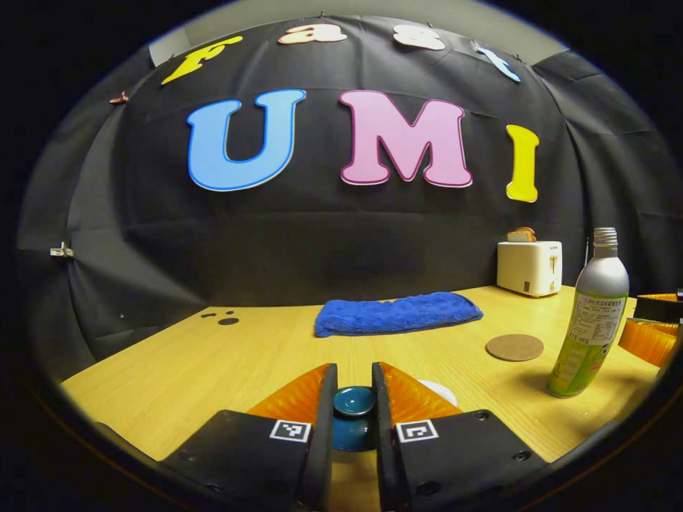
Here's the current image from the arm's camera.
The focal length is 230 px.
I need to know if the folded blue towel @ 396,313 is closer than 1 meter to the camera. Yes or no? yes
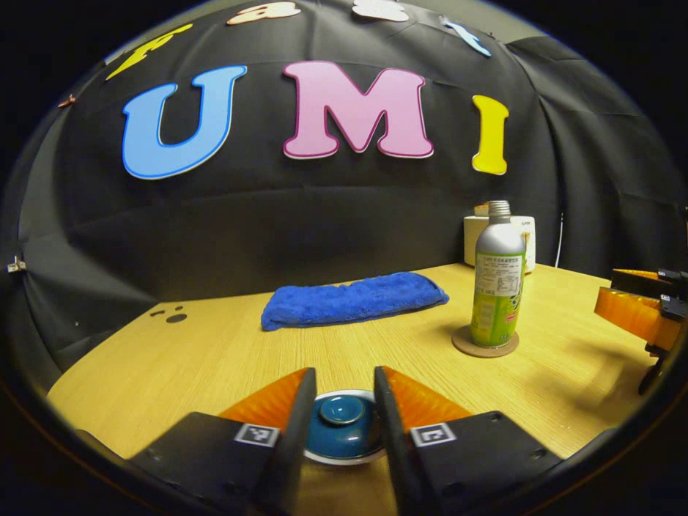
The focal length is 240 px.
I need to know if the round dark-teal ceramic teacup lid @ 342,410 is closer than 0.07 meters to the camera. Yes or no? no
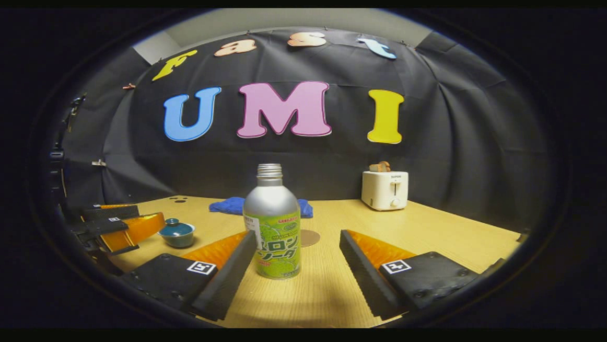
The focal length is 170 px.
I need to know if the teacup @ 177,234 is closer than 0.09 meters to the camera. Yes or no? no
